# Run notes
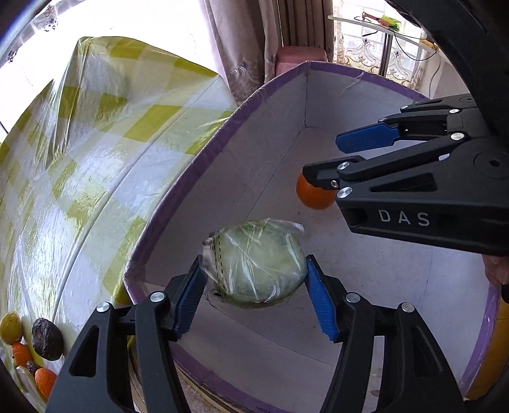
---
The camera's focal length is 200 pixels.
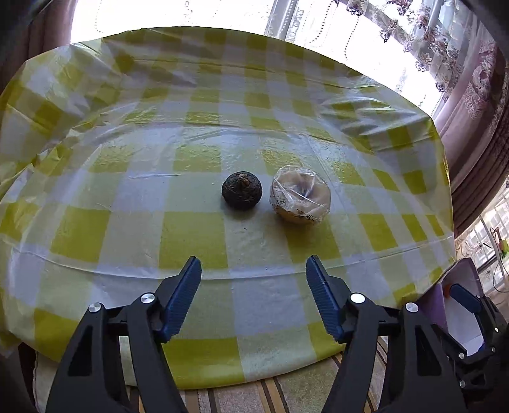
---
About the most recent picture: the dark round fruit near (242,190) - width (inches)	1.5
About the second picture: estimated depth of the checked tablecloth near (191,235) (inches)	6.4
